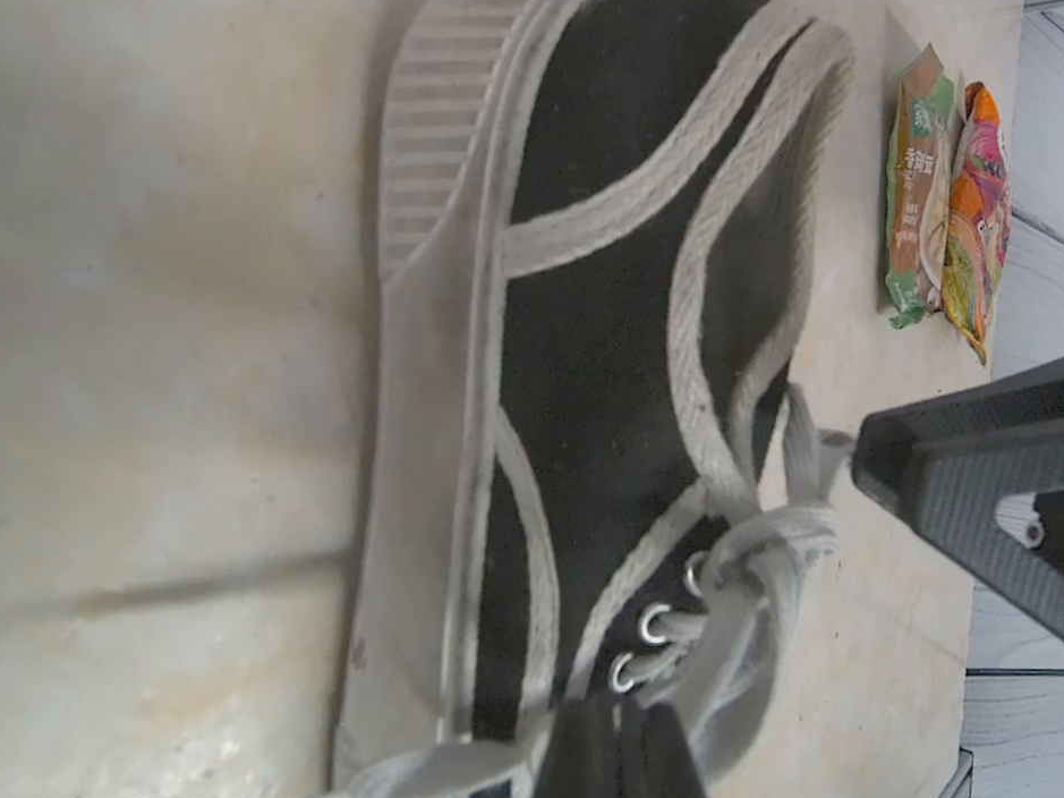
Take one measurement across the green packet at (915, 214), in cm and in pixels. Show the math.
Real size ≈ 15.2 cm
Endpoints: (906, 325), (930, 50)
Apparent size = √((930 - 906)² + (325 - 50)²) = 276 px
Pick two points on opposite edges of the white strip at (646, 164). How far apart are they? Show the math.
Real size ≈ 6.8 cm
Endpoints: (519, 275), (813, 19)
Apparent size = √((813 - 519)² + (275 - 19)²) = 390 px
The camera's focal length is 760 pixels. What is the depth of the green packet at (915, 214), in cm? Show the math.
Distance from the camera = focal length · real size / apparent size = 760 · 15.2 / 276 = 41.9 cm
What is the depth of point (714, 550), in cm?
12.9
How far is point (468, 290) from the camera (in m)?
0.117
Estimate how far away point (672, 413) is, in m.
0.126
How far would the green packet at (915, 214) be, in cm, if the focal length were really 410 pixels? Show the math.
Distance from the camera = focal length · real size / apparent size = 410 · 15.2 / 276 = 22.6 cm
